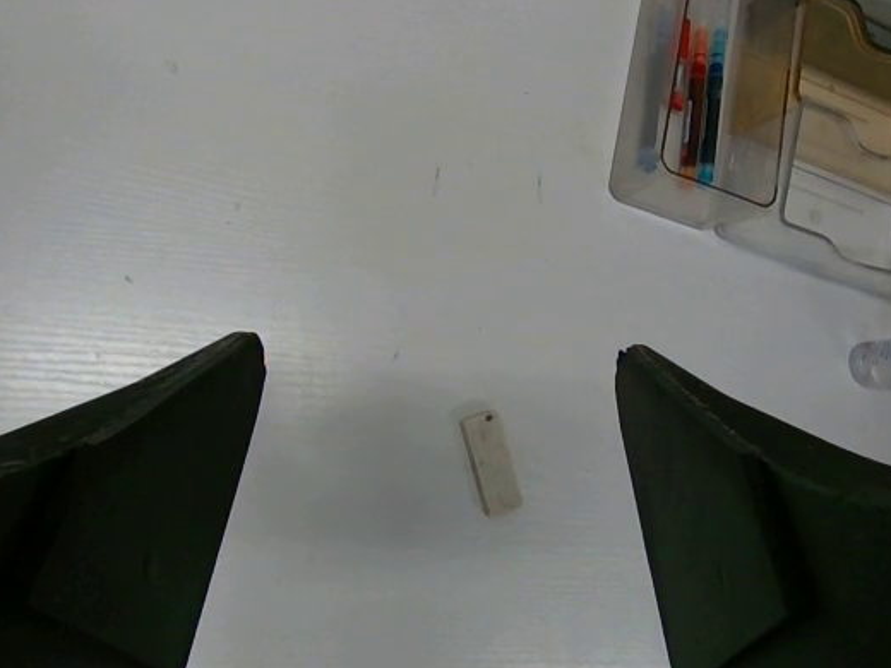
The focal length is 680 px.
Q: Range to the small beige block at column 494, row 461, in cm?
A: approx. 36.4 centimeters
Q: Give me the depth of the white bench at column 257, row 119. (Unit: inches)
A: approx. 14.4 inches
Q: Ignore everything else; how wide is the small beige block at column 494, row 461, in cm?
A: approx. 2.4 centimeters
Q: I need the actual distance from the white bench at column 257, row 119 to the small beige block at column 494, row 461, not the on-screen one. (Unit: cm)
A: approx. 22.6 centimeters
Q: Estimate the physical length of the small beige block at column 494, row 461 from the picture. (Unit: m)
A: approx. 0.059 meters
